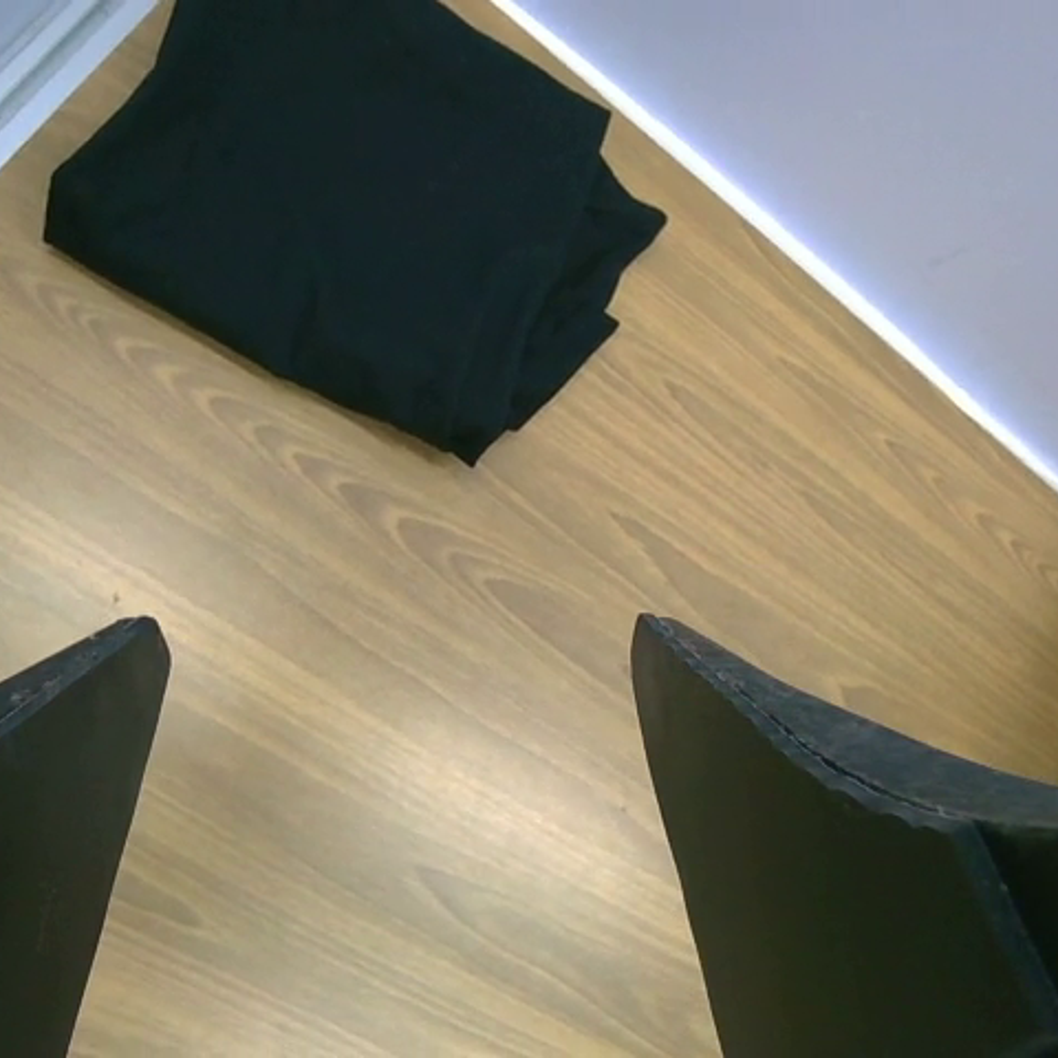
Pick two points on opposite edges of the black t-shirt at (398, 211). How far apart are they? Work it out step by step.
True size ≈ 27.1 cm
Edge pixels: (148, 71), (614, 332)
Size in pixels = √((614 − 148)² + (332 − 71)²) = 534 px
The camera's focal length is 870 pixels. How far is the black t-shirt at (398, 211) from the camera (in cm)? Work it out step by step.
Depth = focal length × true size ÷ size in pixels = 870 × 27.1 ÷ 534 = 44.2 cm
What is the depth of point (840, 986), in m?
0.078
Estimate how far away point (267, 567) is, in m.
0.425
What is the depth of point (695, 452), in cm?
52.3
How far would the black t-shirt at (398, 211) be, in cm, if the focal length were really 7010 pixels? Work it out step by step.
Depth = focal length × true size ÷ size in pixels = 7010 × 27.1 ÷ 534 = 355.8 cm
